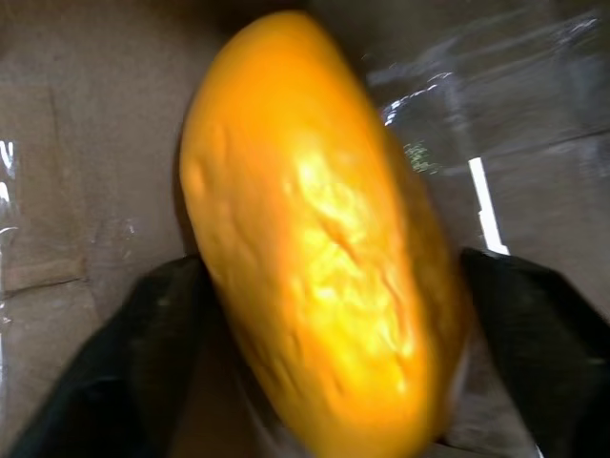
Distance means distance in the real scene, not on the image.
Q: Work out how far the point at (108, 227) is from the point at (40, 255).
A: around 15 mm
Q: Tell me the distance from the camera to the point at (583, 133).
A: around 122 mm
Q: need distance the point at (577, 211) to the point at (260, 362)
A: around 115 mm
